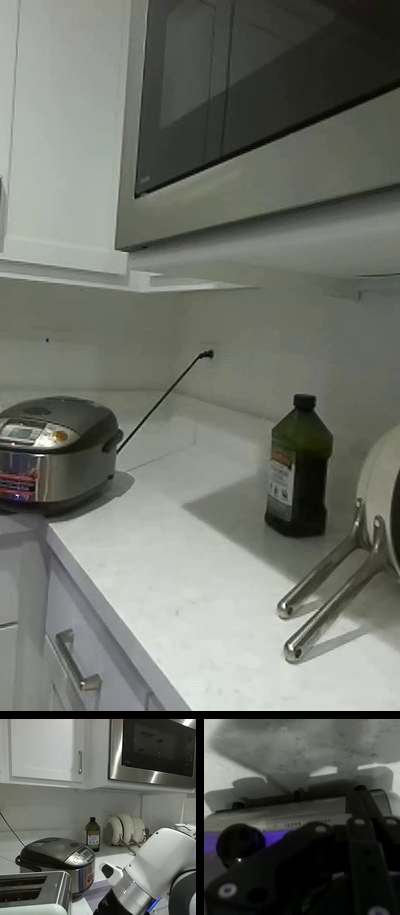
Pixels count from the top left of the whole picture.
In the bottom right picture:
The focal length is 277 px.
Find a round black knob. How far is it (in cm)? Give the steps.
Pixel: (239, 845)
Edge pixels: (217, 853), (258, 830)
Apparent size = √((258 − 217)² + (853 − 830)²) = 47 px
Real size ≈ 2.7 cm
Distance from the camera = focal length × real size / apparent size = 277 × 2.7 / 47 = 15.9 cm
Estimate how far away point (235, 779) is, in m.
0.210
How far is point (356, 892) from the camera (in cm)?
7.6
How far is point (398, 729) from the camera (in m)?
0.178
